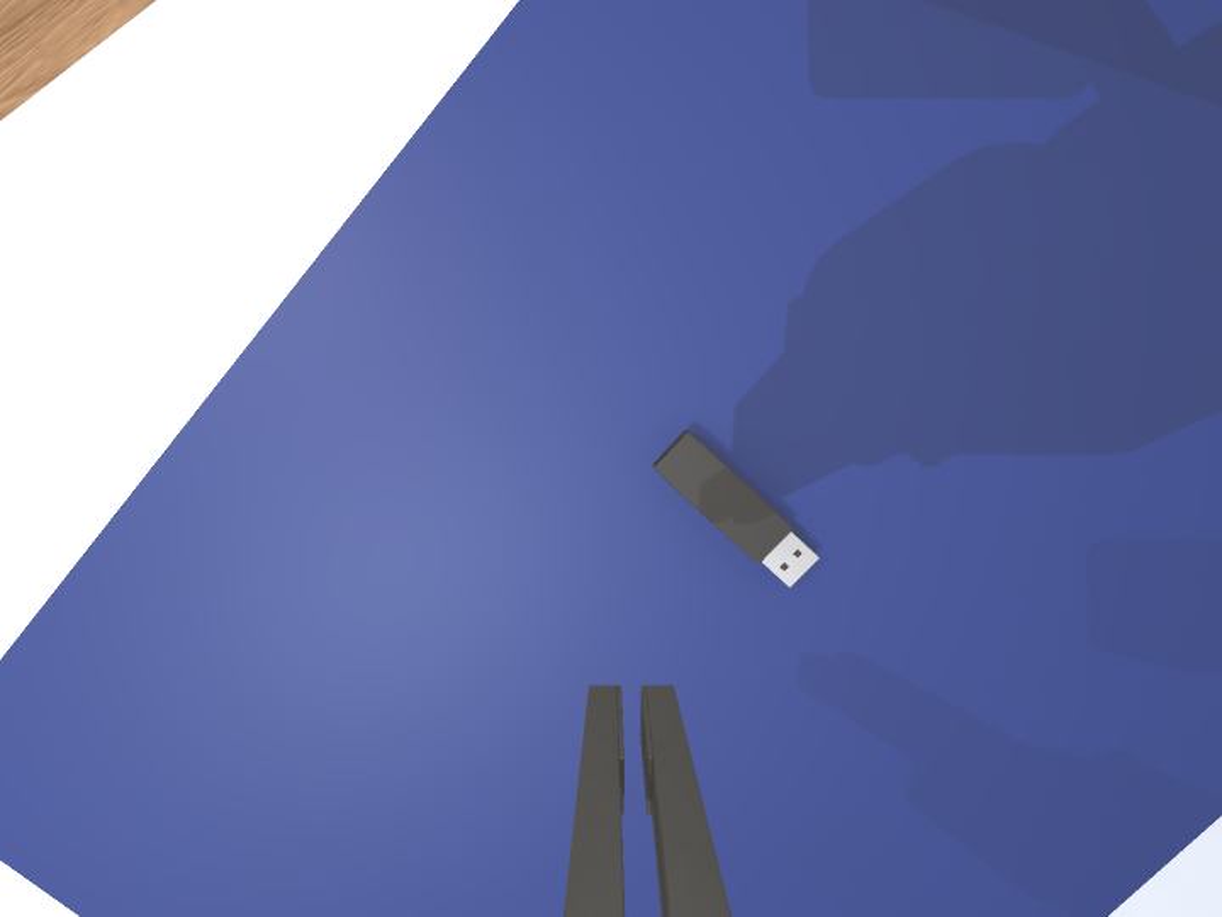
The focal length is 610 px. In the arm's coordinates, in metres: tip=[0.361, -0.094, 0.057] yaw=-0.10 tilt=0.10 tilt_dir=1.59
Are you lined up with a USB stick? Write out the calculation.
USB stick: pixel (734, 508)
Going straight down, the gripper lands at: (623, 575)
Gap right in the image ≈ 0.030 m
Gap up in the image ≈ 0.022 m
Image right, in the arm's axes = (cos(yaw), sin(yaw)) = (cos(-0.10), sin(-0.10)) = (0.995, -0.100)
Image up, in the arm's axes = (-sin(yaw), cos(yaw)) = (0.100, 0.995)
Move = gap right · image right + gap up · image up = 0.030 · (0.995, -0.100) + 0.022 · (0.100, 0.995) = (0.032, 0.019) m
Goal = tip + move = (0.361, -0.094) + (0.032, 0.019) = (0.393, -0.075) m
Length of the move = √(0.032² + 0.019²) = 0.037 m
Lined up (within 0.02 m)? 0.037 ≥ 0.02, so no
